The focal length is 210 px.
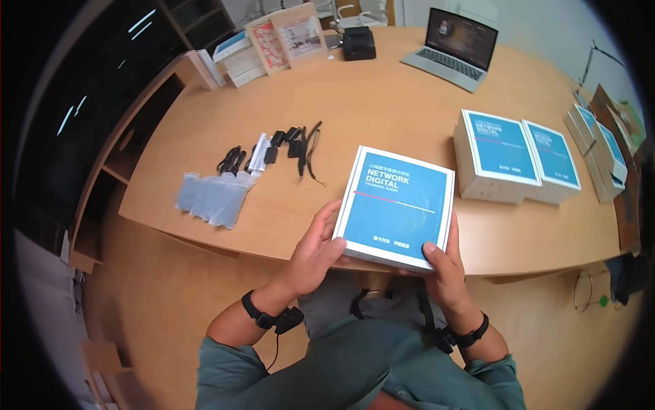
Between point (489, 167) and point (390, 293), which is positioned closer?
point (489, 167)

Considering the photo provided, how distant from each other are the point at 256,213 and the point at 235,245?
9.9 centimetres

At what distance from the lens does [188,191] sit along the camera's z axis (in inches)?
19.91

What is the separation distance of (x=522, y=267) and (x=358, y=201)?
18.52 inches

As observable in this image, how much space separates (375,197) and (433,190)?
0.327 feet

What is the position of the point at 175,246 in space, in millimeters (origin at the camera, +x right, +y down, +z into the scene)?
(-1338, 334, 1386)

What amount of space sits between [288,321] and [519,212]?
0.554 m

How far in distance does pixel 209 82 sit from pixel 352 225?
113.4cm

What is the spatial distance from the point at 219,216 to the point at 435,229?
1.530 ft

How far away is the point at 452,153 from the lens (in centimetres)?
44.9

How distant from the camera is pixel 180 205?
505 millimetres

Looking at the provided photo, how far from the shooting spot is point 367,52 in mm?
647

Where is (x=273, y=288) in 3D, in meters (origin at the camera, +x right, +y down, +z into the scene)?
(-0.094, 0.128, 0.306)

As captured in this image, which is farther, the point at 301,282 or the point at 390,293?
the point at 390,293

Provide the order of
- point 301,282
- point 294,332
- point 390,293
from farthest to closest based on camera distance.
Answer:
1. point 390,293
2. point 294,332
3. point 301,282

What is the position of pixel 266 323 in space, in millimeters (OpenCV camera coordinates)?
(-122, 211, 325)

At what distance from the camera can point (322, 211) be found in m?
0.330

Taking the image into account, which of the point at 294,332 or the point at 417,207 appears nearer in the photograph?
the point at 417,207

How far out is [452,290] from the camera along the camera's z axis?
0.257 m

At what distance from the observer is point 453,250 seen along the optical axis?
0.285 m

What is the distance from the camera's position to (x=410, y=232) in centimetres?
30.1

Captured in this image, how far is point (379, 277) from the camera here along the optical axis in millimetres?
1070

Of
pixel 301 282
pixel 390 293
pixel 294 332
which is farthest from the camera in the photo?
pixel 390 293
